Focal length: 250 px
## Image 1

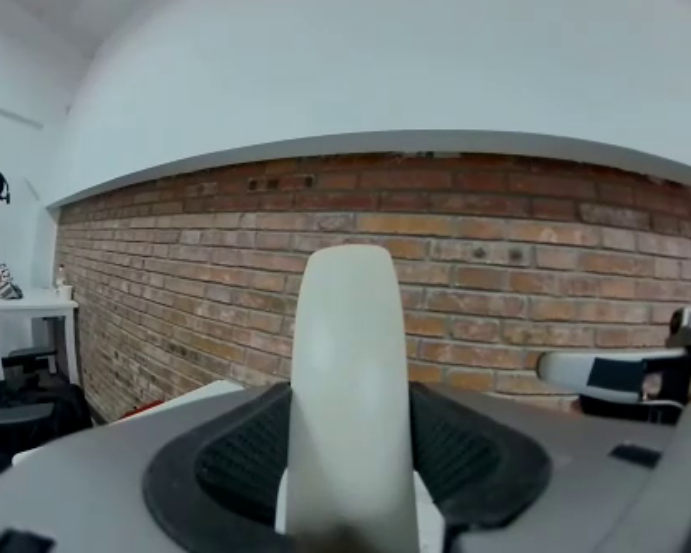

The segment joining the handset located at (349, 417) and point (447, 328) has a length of 52.8 cm.
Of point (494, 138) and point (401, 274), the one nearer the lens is point (494, 138).
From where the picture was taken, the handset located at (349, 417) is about 8.8 cm away.
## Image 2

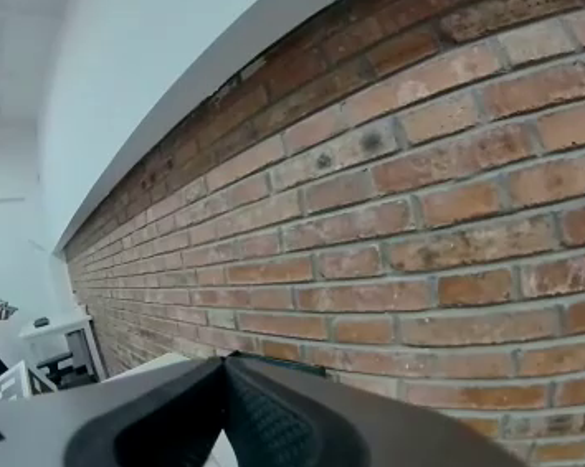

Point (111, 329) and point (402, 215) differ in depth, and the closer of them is point (402, 215).
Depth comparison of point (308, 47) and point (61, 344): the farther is point (61, 344).
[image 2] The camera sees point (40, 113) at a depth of 176.0 cm.
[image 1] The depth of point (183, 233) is 83.9 cm.
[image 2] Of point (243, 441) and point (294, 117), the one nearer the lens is point (243, 441).
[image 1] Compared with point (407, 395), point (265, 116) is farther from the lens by 46.3 cm.
